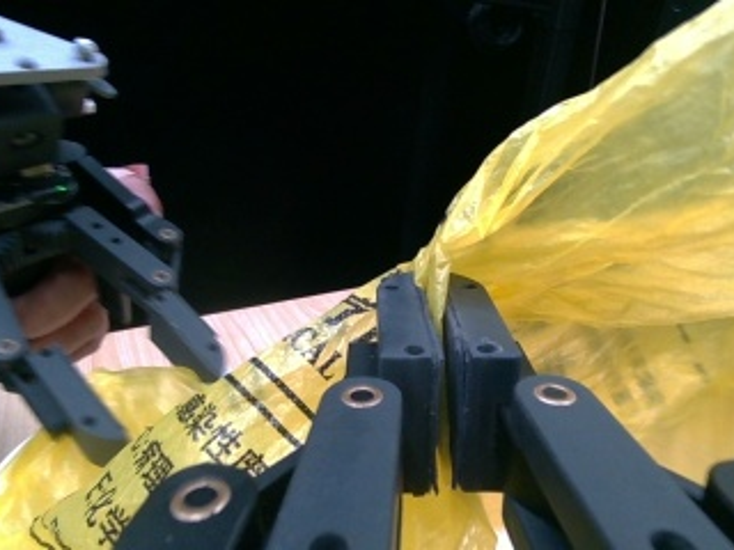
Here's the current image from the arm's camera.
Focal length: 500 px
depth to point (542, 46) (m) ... 1.323
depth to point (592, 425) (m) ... 0.062
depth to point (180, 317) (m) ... 0.178
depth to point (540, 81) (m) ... 1.352
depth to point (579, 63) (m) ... 1.329
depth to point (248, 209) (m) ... 1.136
